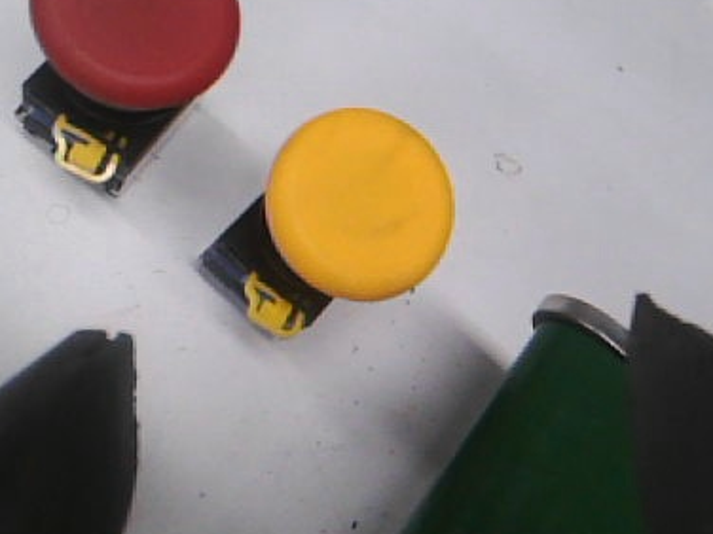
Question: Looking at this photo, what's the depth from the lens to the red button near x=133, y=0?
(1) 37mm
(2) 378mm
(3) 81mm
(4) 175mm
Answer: (4) 175mm

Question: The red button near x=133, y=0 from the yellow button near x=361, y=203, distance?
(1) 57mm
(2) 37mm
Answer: (1) 57mm

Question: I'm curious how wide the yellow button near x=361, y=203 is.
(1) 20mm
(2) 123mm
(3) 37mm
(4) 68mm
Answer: (3) 37mm

